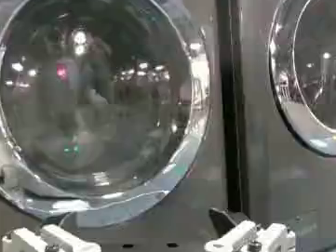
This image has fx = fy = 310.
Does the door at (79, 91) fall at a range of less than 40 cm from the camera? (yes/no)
No.
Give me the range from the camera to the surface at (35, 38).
The camera sees the surface at (35, 38) at a depth of 60.3 cm.
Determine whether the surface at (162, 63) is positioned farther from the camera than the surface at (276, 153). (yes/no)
No.
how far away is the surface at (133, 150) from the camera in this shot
The distance from the camera to the surface at (133, 150) comes out to 70.6 cm.
